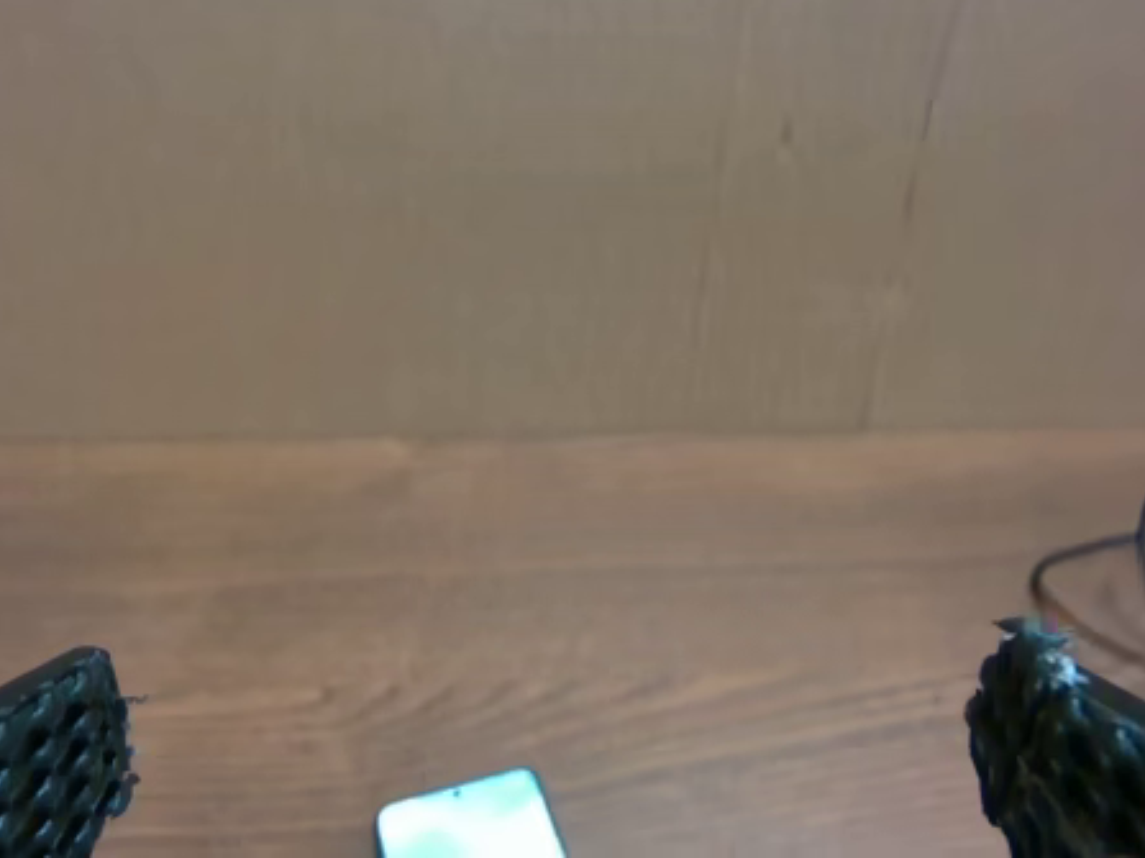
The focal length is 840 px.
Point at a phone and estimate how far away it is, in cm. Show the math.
Pixel: (482, 818)
Edge pixels: (380, 813), (549, 813)
Apparent span = 549 - 380 = 169 px
Physical span ~ 7.4 cm
Depth = focal length * physical span / apparent span = 840 * 7.4 / 169 = 36.8 cm
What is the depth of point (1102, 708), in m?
0.079
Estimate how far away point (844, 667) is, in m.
0.453
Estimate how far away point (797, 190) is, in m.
0.591
